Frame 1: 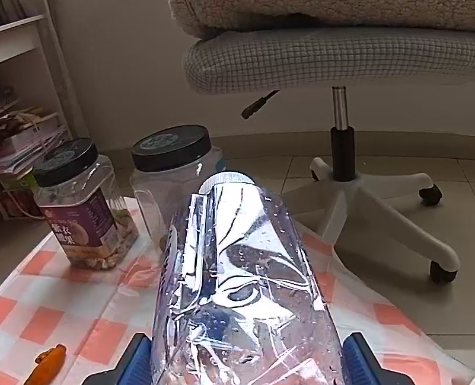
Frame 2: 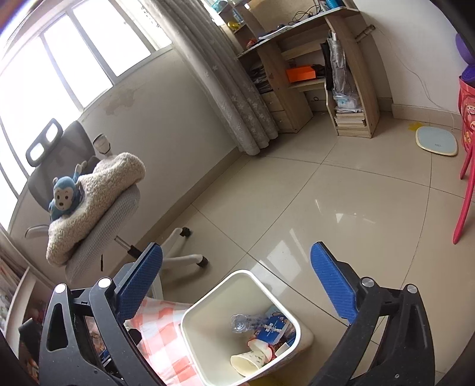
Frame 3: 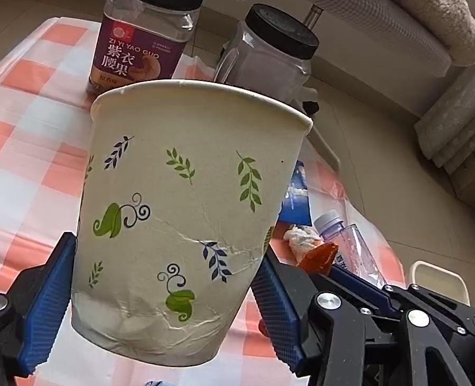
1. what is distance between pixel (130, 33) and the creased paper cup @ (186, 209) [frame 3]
Around 273 mm.
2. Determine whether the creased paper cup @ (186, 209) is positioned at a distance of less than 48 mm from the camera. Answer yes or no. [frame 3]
No.
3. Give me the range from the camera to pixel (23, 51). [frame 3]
Around 344 mm.
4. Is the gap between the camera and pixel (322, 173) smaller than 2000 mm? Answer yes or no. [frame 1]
Yes.
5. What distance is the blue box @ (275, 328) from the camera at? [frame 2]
Around 379 mm.
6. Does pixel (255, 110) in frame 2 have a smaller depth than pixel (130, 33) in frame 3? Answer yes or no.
No.
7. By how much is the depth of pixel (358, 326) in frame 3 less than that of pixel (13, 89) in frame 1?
1226 mm.
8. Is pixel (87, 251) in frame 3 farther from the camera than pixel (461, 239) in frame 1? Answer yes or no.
No.
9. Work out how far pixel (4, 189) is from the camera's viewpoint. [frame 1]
Around 1218 mm.
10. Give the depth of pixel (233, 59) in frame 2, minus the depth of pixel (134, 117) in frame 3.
896 mm.
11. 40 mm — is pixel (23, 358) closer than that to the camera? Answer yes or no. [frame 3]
No.
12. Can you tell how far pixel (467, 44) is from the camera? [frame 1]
Around 379 mm.
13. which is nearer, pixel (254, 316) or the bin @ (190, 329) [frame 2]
The bin @ (190, 329).
